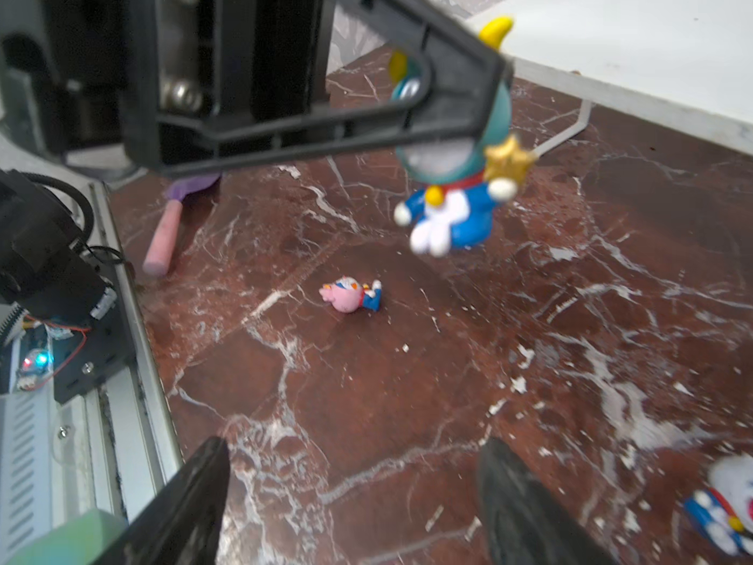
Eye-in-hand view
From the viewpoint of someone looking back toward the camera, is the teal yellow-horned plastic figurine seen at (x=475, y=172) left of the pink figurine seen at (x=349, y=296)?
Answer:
Yes.
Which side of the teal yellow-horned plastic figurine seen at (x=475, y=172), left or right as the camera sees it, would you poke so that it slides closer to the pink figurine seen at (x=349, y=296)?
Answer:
Right.
